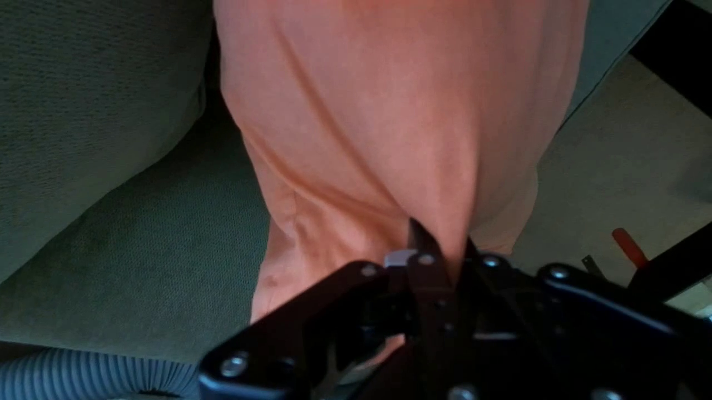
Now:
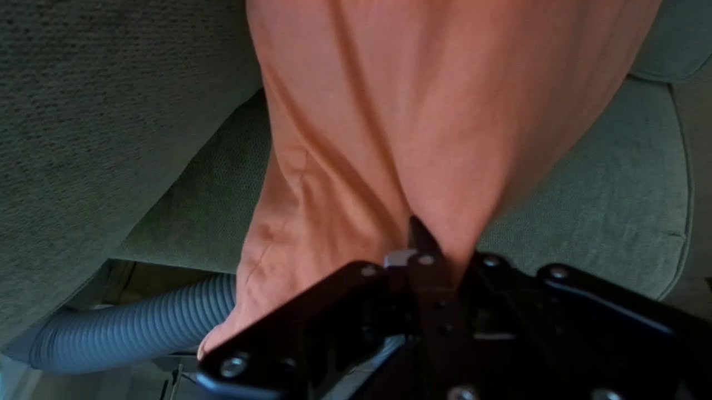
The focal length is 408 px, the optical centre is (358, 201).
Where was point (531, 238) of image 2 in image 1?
hidden
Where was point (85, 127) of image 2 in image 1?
out of view
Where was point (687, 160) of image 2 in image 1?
hidden
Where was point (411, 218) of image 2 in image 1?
moved
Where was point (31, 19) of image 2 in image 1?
out of view
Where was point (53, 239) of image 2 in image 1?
out of view
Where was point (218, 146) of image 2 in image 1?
[76, 230]
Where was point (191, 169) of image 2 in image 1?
[43, 250]
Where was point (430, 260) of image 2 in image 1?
on the gripper
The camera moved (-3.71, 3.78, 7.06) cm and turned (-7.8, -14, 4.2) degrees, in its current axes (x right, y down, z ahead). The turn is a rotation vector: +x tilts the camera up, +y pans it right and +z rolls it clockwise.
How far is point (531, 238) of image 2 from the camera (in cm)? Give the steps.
Match in image 1: hidden, so can't triangulate
Estimated depth ≈ 46.1 cm
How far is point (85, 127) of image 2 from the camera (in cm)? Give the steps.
Match in image 1: out of view, so can't triangulate
Estimated depth ≈ 19.9 cm
